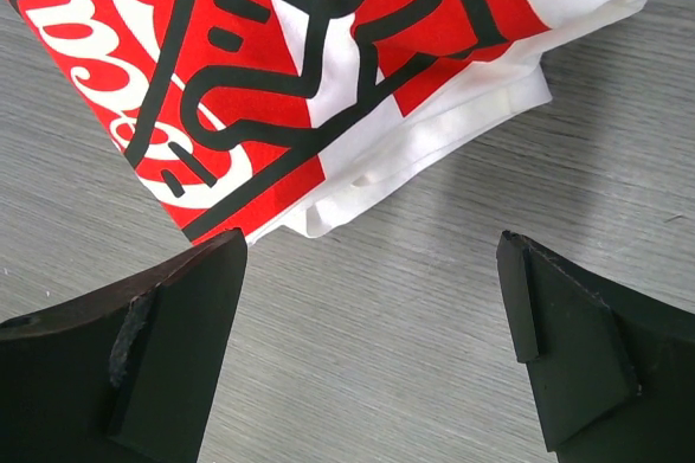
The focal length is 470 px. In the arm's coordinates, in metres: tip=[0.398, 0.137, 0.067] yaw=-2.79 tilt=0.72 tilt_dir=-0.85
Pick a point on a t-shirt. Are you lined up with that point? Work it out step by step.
T-shirt: pixel (277, 60)
Where the gripper would land, going straight down: (410, 209)
Offset right in the picture ≈ -0.037 m
Offset up in the picture ≈ 0.059 m
Picture right, in the arm's axes = (cos(yaw), sin(yaw)) = (cos(-2.79), sin(-2.79)) = (-0.939, -0.344)
Picture up, in the arm's axes = (-sin(yaw), cos(yaw)) = (0.344, -0.939)
Move = offset right × picture right + offset up × picture up = -0.037 × (-0.939, -0.344) + 0.059 × (0.344, -0.939) = (0.055, -0.043) m
New position = tip + move = (0.398, 0.137) + (0.055, -0.043) = (0.453, 0.094) m
Distance to move = √(0.055² + (-0.043)²) = 0.070 m
Lined up (within 0.02 m)? 0.070 ≥ 0.02, so no
